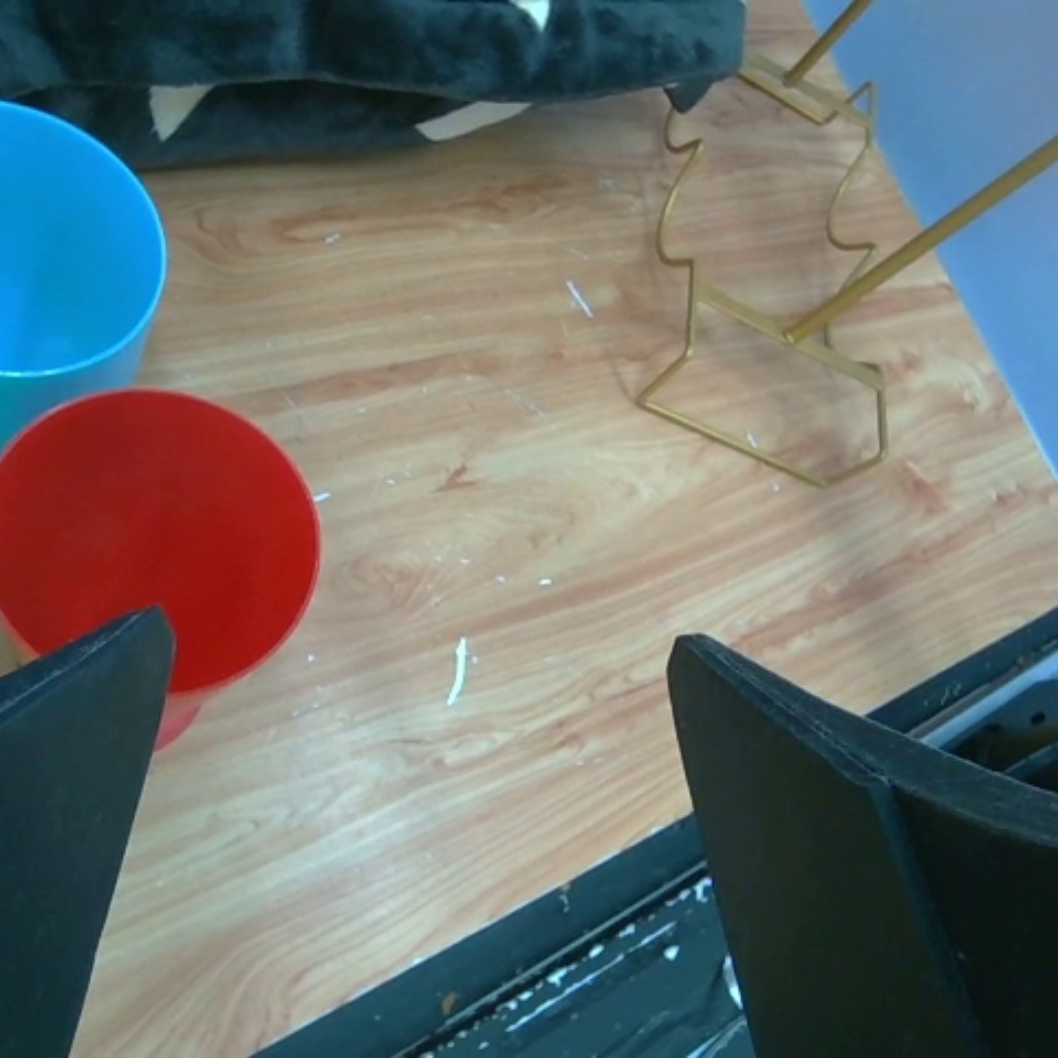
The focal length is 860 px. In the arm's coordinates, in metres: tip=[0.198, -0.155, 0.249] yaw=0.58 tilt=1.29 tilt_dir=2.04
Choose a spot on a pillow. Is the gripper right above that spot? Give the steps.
Pillow: pixel (179, 82)
Spot straight below the gripper: (208, 782)
Gap right in the image ≈ -0.059 m
Gap up in the image ≈ 0.243 m
Image right, in the arm's axes = (cos(yaw), sin(yaw)) = (cos(0.58), sin(0.58)) = (0.836, 0.548)
Image up, in the arm's axes = (-sin(yaw), cos(yaw)) = (-0.548, 0.836)
Move = gap right × image right + gap up × image up = -0.059 × (0.836, 0.548) + 0.243 × (-0.548, 0.836) = (-0.182, 0.171) m
Target = tip + move = (0.198, -0.155) + (-0.182, 0.171) = (0.016, 0.016) m
Length of the move = √((-0.182)² + 0.171²) = 0.250 m
Lined up (within 0.02 m)? 0.250 ≥ 0.02, so no
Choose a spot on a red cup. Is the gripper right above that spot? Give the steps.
Red cup: pixel (135, 497)
Spot straight below the gripper: (208, 782)
Gap right in the image ≈ -0.049 m
Gap up in the image ≈ 0.070 m
Image right, in the arm's axes = (cos(yaw), sin(yaw)) = (cos(0.58), sin(0.58)) = (0.836, 0.548)
Image up, in the arm's axes = (-sin(yaw), cos(yaw)) = (-0.548, 0.836)
Move = gap right × image right + gap up × image up = -0.049 × (0.836, 0.548) + 0.070 × (-0.548, 0.836) = (-0.079, 0.032) m
Target = tip + move = (0.198, -0.155) + (-0.079, 0.032) = (0.119, -0.123) m
Length of the move = √((-0.079)² + 0.032²) = 0.085 m
Lined up (within 0.02 m)? 0.085 ≥ 0.02, so no
